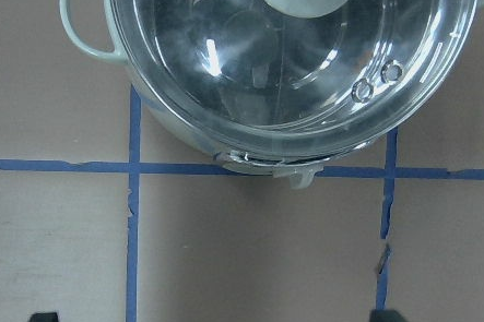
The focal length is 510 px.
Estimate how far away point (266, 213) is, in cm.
48.3
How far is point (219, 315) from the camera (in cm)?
49.2
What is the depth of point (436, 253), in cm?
48.7
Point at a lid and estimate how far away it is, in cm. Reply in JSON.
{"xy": [282, 86], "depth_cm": 38.6}
